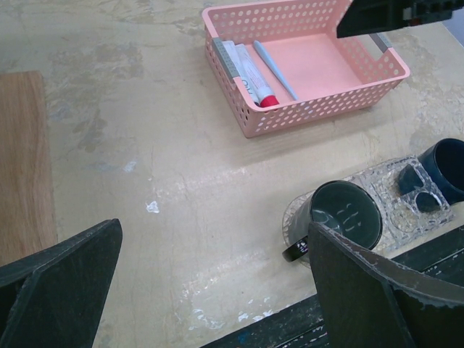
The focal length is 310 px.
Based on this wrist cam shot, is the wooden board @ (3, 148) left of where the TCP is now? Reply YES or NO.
YES
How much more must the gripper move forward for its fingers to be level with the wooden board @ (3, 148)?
Around 215 mm
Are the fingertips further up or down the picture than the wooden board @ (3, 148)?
Down
